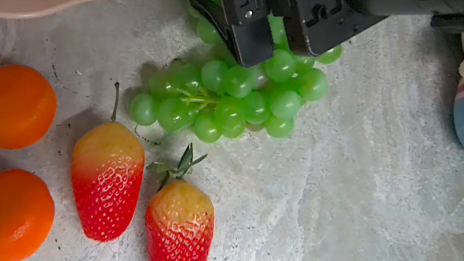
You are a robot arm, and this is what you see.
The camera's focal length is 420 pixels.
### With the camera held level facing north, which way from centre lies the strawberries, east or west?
west

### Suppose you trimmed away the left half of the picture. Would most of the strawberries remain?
no

